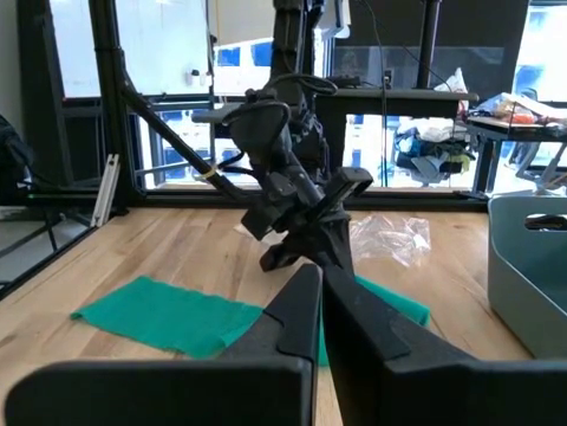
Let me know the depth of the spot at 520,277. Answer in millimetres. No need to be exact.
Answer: 347 millimetres
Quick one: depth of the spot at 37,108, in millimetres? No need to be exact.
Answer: 2604 millimetres
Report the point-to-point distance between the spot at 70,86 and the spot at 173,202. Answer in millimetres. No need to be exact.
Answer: 2355 millimetres
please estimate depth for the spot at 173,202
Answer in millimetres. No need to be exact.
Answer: 772 millimetres
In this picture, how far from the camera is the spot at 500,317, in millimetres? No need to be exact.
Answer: 412 millimetres
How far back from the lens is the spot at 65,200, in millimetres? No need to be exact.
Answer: 777 millimetres
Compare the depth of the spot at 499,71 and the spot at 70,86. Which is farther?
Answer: The spot at 499,71
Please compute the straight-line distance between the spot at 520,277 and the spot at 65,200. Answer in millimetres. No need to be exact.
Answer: 794 millimetres
